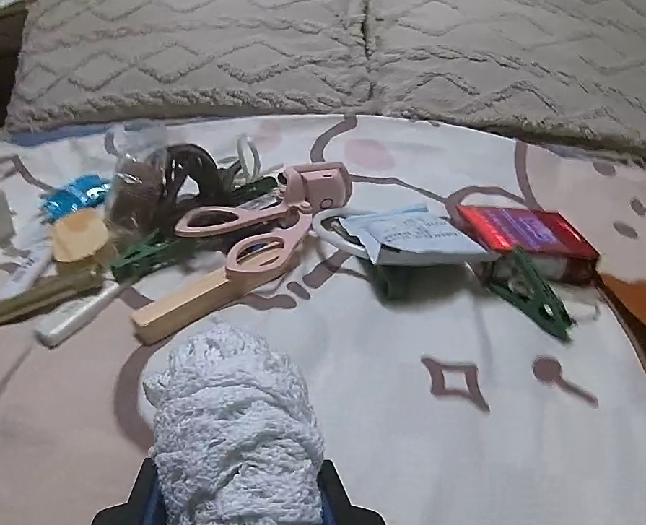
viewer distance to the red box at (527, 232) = 9.9 inches
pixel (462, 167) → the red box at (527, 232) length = 5.1 inches
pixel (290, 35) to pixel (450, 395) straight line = 24.8 inches
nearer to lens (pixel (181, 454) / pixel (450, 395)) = pixel (181, 454)
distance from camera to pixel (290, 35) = 25.1 inches
